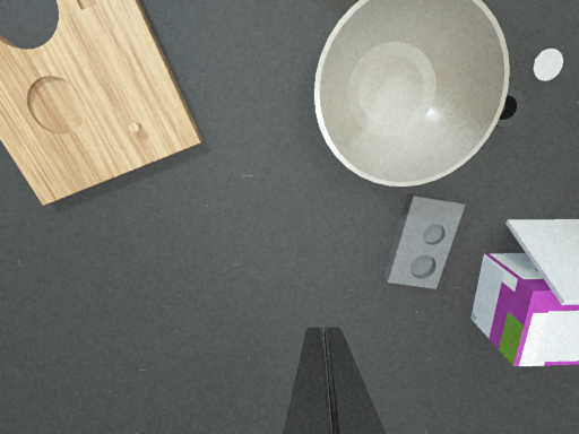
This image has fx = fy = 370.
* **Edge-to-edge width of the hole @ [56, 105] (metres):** 0.038 m
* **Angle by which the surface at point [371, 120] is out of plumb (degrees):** 86 deg
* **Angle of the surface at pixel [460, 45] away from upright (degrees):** 34 deg
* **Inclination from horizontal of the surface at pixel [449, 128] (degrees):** 54 deg
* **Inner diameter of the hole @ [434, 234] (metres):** 0.018 m
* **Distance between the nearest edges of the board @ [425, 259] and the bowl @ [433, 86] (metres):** 0.030 m
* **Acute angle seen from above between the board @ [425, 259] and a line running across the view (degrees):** 80 deg
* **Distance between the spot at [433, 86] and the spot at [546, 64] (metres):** 0.084 m
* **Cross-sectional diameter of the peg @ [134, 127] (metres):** 0.006 m
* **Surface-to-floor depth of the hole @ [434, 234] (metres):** 0.005 m
